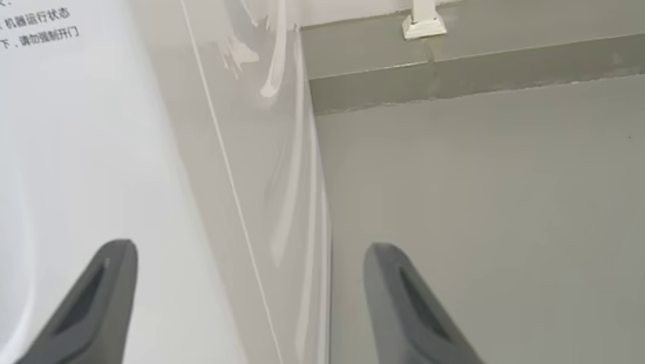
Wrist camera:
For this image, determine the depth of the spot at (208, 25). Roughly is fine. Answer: It's 9 inches away.
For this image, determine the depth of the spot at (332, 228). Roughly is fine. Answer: It's 29 inches away.
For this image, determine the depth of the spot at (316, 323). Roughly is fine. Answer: It's 19 inches away.
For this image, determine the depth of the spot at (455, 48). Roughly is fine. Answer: It's 36 inches away.
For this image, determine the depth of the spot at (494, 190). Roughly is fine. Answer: It's 30 inches away.
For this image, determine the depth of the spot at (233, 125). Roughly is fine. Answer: It's 11 inches away.
